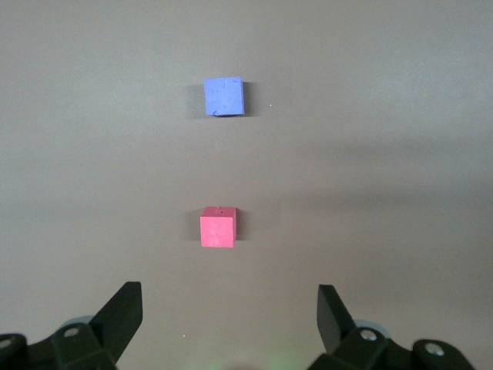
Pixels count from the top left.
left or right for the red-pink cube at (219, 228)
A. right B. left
B.

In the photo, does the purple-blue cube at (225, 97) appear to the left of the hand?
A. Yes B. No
A.

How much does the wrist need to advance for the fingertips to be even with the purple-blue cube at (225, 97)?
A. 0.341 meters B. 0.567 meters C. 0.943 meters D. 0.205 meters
A.

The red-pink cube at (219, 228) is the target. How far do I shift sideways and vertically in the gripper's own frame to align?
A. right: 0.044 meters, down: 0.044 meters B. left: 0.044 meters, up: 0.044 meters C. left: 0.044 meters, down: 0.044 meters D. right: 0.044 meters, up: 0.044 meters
C.

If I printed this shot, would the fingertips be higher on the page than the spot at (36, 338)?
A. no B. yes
B.

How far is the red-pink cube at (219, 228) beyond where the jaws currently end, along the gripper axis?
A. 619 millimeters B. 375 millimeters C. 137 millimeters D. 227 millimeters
B.

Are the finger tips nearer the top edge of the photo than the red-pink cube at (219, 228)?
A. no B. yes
A.

